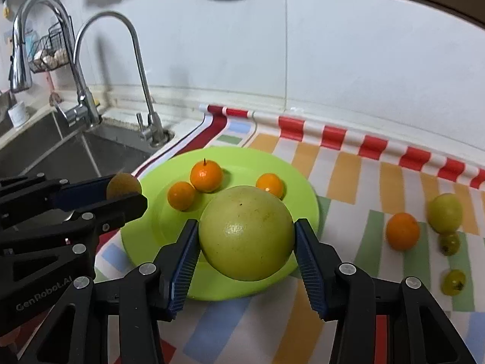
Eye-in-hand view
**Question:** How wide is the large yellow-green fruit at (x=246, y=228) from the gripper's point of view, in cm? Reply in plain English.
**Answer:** In reality, the large yellow-green fruit at (x=246, y=228) is 4.4 centimeters wide.

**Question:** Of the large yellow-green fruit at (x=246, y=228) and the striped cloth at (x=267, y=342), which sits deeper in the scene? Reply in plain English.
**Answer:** Between the striped cloth at (x=267, y=342) and the large yellow-green fruit at (x=246, y=228), the one that lies farther from the camera is the striped cloth.

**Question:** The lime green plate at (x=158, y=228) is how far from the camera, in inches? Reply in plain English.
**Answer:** Seen from the camera, the lime green plate at (x=158, y=228) lies at a depth of 9.4 inches.

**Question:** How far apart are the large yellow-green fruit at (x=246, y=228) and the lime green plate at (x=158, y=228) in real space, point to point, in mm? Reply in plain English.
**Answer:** A string stretched from the large yellow-green fruit at (x=246, y=228) to the lime green plate at (x=158, y=228) would measure 180 millimeters.

